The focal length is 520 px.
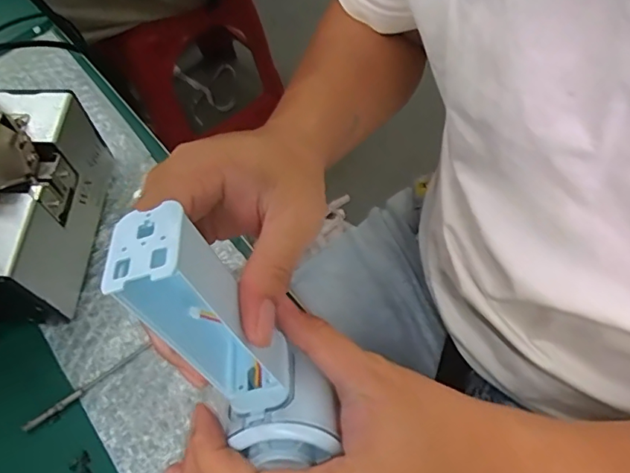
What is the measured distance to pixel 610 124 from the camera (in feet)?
0.770

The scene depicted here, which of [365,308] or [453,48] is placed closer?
[453,48]

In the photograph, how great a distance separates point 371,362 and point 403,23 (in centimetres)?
24.3

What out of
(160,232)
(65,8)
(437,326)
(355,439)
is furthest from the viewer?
(65,8)

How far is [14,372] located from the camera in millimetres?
315

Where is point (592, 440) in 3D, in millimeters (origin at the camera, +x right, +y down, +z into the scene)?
(133, 97, 257)

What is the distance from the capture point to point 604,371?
0.336 metres

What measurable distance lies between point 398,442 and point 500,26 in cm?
20.1

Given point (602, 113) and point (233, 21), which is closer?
point (602, 113)

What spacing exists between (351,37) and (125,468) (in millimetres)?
307

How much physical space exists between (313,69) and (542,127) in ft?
0.493

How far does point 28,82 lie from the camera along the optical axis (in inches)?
16.61

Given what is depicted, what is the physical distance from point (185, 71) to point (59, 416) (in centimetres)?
121.9

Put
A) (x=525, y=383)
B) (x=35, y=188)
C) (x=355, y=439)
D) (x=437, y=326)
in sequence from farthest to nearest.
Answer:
(x=437, y=326), (x=525, y=383), (x=35, y=188), (x=355, y=439)

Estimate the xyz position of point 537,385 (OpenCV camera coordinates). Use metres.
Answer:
(0.152, 0.101, 0.366)

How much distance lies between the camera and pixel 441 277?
0.397 m

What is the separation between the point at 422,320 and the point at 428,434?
23.9cm

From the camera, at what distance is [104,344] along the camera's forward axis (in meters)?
0.316

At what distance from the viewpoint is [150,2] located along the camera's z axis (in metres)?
0.830

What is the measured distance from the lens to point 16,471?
0.293 metres

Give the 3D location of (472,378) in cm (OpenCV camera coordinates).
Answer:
(12.6, 11.2, 42.5)

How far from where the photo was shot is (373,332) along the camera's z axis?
0.471 m

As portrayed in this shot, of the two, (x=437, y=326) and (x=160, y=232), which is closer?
(x=160, y=232)
